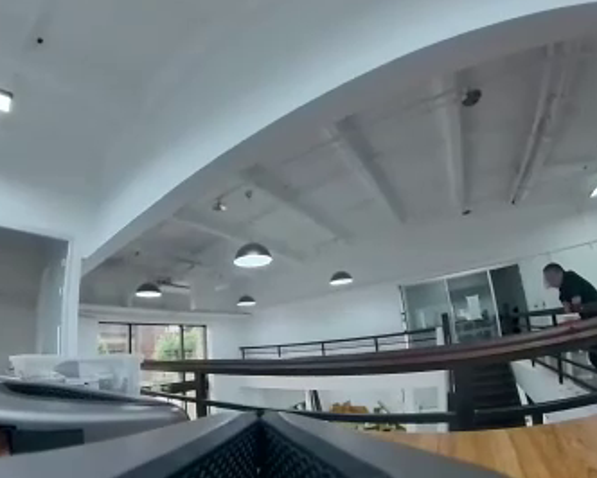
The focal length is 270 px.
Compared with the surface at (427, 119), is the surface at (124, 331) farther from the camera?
yes
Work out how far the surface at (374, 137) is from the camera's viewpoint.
approx. 3.53 meters
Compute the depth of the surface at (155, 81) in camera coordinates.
approx. 2.36 meters
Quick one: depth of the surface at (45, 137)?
approx. 2.31 meters
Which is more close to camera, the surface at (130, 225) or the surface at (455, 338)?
the surface at (130, 225)
